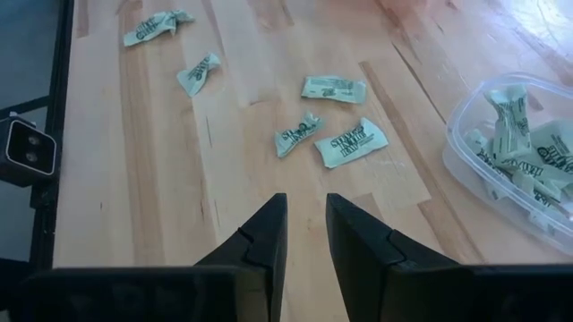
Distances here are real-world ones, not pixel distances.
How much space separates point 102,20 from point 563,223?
0.515m

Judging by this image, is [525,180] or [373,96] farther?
[373,96]

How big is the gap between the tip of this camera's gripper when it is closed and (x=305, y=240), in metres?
0.129

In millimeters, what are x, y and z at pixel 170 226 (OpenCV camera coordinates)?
(-97, 57, 247)

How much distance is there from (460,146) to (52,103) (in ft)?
1.333

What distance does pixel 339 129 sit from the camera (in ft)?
0.889

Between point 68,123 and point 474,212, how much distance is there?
0.397 meters

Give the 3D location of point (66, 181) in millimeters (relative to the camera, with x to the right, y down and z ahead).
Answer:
(-210, 21, 279)

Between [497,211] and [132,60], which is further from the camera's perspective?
[132,60]

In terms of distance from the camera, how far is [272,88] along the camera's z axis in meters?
0.300

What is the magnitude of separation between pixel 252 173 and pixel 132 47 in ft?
0.770

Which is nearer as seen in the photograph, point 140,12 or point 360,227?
point 360,227

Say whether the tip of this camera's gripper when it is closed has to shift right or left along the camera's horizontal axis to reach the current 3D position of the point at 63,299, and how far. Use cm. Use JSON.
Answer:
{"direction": "left", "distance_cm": 3.6}

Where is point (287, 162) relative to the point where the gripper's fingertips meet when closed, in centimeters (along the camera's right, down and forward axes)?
(-0.8, -1.6, 15.3)

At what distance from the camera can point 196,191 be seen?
0.259m

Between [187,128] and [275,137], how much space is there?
91 mm

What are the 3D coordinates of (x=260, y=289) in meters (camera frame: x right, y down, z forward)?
(-0.004, 0.021, 0.047)

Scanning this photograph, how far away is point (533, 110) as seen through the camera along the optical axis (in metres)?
0.257

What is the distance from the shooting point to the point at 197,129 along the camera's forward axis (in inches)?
11.36

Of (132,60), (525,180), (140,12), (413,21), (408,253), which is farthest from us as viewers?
(140,12)

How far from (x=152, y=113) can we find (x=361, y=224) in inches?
11.10

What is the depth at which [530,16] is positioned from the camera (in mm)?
305

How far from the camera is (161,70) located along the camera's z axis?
33.0 cm

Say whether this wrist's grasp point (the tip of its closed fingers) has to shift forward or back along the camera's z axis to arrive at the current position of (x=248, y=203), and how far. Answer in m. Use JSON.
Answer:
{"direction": "forward", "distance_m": 0.139}

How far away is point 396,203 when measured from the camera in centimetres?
23.5

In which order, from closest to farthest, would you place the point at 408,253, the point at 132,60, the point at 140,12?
the point at 408,253, the point at 132,60, the point at 140,12

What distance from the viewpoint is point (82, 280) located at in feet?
0.110
